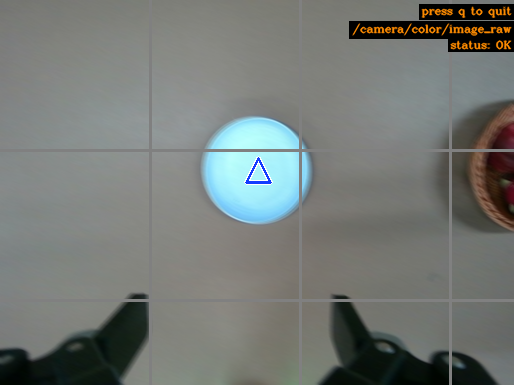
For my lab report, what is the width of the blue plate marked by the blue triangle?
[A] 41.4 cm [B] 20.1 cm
B
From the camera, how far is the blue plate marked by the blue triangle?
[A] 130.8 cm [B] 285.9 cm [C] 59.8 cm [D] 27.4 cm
C
